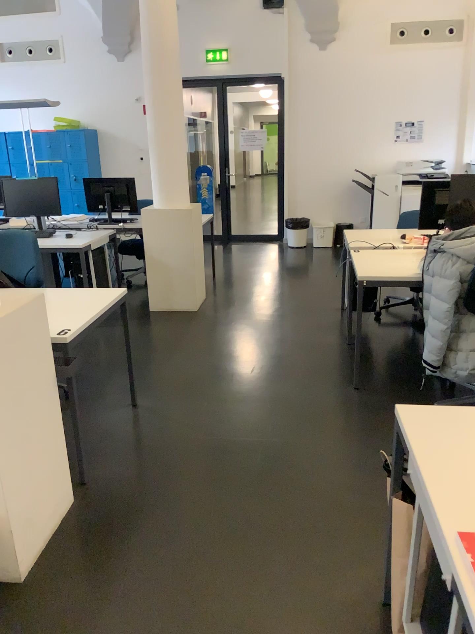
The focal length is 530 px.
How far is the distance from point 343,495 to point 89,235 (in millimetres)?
3441

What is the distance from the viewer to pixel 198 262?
493cm

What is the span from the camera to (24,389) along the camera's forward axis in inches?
75.1

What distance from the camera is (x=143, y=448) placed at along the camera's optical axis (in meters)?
2.70

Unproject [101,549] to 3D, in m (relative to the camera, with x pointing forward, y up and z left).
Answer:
(2.03, -0.92, 0.52)

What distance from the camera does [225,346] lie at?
13.3 feet

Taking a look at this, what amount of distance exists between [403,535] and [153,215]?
3823 millimetres

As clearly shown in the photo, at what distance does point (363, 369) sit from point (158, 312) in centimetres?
224

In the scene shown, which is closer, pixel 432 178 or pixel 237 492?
pixel 237 492

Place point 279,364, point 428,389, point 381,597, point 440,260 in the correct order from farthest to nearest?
point 279,364 → point 428,389 → point 440,260 → point 381,597

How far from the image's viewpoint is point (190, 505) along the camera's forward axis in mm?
2268

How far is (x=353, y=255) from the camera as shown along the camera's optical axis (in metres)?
3.60

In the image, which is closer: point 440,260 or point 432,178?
point 440,260

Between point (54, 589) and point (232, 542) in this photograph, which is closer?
point (54, 589)

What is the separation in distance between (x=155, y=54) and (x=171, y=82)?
24 centimetres

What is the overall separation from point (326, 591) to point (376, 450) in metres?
0.98

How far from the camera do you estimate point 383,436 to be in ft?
9.19

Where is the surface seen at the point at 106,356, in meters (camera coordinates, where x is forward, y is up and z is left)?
(3.92, -0.35, 0.97)

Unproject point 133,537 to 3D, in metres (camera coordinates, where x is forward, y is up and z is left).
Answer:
(2.09, -0.90, 0.41)

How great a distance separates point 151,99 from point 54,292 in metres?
2.39

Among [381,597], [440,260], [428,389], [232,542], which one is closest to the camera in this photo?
[381,597]

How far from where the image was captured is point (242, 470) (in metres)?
2.51

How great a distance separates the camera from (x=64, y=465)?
2.22m
